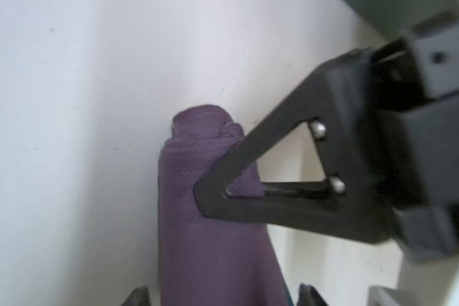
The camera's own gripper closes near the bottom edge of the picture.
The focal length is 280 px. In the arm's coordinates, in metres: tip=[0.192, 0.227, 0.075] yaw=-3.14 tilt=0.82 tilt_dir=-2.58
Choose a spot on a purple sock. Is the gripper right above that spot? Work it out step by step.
Purple sock: pixel (204, 247)
Where the gripper would land: (129, 242)
Offset right in the image ≈ 0.019 m
Offset up in the image ≈ 0.003 m
Image right, in the arm's axes = (cos(yaw), sin(yaw)) = (cos(-3.14), sin(-3.14)) = (-1.000, -0.002)
Image up, in the arm's axes = (-sin(yaw), cos(yaw)) = (0.002, -1.000)
Move = offset right · image right + offset up · image up = 0.019 · (-1.000, -0.002) + 0.003 · (0.002, -1.000) = (-0.019, -0.003) m
Goal = tip + move = (0.192, 0.227) + (-0.019, -0.003) = (0.173, 0.224) m
Length of the move = √((-0.019)² + (-0.003)²) = 0.019 m
Lined up (within 0.02 m)? 0.019 < 0.02, so yes
